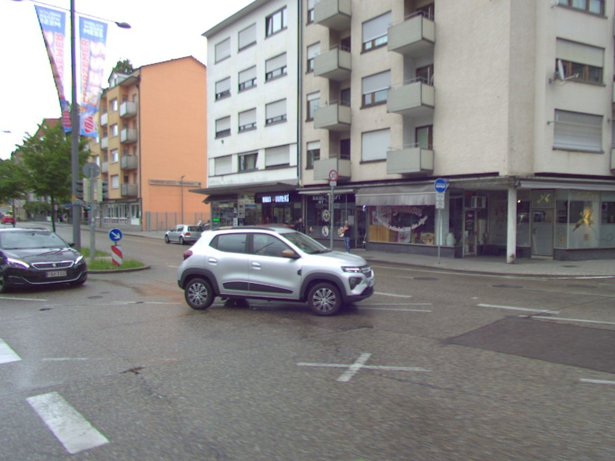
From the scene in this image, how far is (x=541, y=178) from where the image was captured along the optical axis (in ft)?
59.0

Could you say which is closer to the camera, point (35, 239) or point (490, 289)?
point (490, 289)

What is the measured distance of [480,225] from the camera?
22358 mm

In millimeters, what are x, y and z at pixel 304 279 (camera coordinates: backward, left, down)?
(-7992, 42, 798)

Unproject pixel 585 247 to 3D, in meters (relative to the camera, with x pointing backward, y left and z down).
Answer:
(-19.87, -12.36, 0.75)

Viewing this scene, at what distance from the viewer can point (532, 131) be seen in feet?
60.9

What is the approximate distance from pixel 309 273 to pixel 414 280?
6.35 meters

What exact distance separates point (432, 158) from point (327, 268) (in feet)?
48.4

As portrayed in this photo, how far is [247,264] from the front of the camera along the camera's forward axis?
8425 millimetres

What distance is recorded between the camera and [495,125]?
18.7m

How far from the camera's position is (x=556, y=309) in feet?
27.6

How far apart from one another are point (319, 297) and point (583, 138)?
1684cm

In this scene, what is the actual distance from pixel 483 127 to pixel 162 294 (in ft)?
47.4

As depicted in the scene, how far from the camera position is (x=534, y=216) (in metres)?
23.7

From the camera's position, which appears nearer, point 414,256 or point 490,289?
point 490,289

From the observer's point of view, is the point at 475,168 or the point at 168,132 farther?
the point at 168,132

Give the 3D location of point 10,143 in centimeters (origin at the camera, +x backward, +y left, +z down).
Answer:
(-2517, 1485, -425)

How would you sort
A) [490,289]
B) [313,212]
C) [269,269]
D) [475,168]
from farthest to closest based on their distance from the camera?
[313,212] → [475,168] → [490,289] → [269,269]

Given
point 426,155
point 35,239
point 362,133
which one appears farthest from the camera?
point 362,133

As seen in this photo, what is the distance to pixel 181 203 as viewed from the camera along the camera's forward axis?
55.6m

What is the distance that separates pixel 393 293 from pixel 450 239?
36.7 feet

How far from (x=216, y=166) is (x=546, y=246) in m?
26.4

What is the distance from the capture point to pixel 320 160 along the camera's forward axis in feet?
91.1
